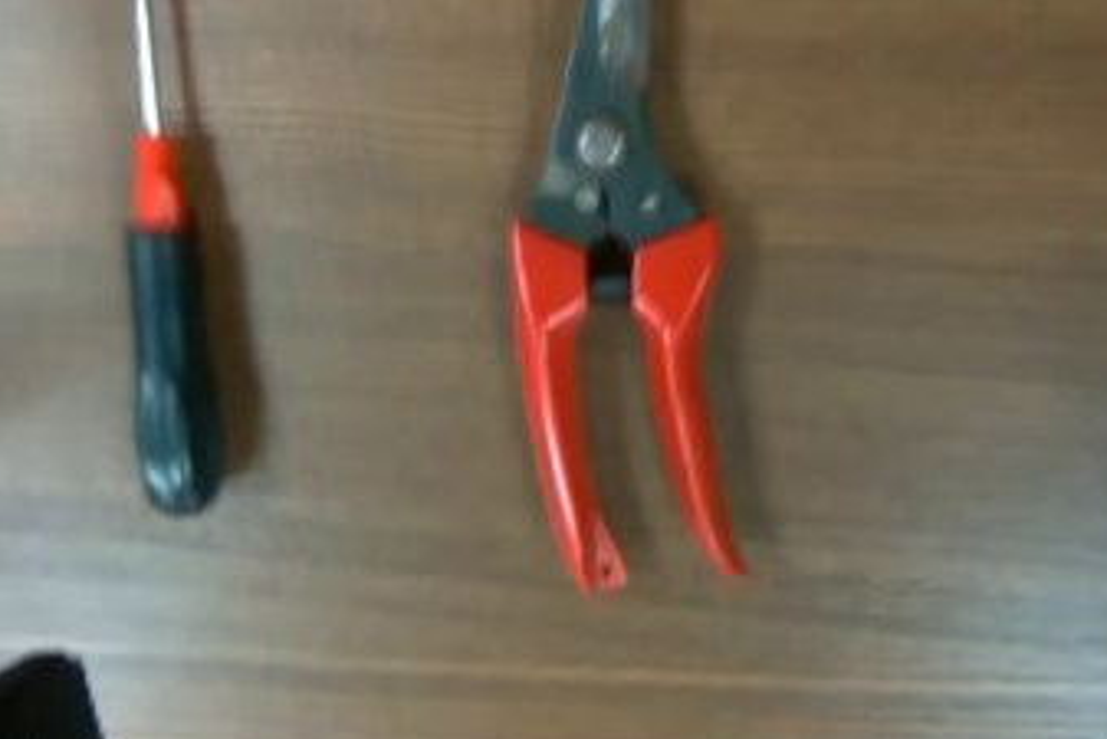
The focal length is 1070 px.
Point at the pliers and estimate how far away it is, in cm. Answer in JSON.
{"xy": [615, 241], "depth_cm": 25.8}
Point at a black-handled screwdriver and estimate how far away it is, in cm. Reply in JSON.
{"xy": [179, 425], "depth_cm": 26.8}
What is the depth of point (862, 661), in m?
0.293
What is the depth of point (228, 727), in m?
0.311
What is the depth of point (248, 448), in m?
0.288
